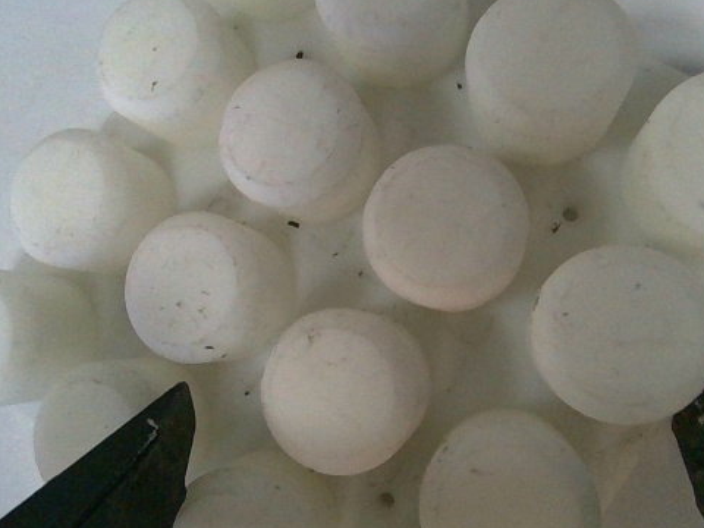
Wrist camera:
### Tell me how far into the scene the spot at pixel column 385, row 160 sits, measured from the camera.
0.109 meters.

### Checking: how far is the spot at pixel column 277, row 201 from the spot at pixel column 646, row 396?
0.065 meters.

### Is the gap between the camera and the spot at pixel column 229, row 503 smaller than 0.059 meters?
No.

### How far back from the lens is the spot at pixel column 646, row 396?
0.079 meters.

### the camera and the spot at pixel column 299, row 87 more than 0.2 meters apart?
No.

